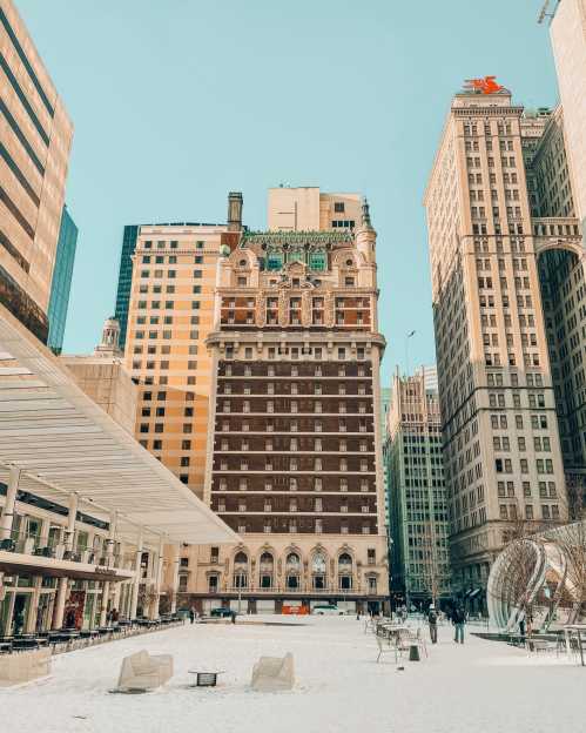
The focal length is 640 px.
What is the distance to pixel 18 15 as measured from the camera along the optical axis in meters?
64.6

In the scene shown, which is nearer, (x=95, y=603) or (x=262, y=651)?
(x=262, y=651)

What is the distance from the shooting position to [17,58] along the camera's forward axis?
2554 inches

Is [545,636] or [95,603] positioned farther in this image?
[95,603]

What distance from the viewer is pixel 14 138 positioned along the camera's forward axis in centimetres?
6500

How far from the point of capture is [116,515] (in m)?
40.9

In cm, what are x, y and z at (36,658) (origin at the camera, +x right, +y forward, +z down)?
(-652, 1623, 744)

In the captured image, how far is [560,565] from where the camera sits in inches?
1217

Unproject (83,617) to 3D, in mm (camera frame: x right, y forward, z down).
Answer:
(-13587, 41406, 16297)

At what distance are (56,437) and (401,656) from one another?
1500 cm

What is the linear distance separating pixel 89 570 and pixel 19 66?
55341 mm

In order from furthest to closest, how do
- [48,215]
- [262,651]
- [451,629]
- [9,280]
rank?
[48,215], [9,280], [451,629], [262,651]

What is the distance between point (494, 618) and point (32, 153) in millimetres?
63653

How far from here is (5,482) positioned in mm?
31109

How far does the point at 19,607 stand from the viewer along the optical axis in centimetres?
3338

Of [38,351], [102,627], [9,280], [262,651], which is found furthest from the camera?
[9,280]

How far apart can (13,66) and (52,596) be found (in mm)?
53146

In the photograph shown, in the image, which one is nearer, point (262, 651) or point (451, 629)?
point (262, 651)

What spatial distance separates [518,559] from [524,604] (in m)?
3.55

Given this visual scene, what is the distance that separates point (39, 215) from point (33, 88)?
44.1ft

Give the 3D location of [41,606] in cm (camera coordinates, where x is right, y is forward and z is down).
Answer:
(-1409, 3572, 1347)

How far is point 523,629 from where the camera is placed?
1254 inches

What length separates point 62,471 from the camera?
1165 inches
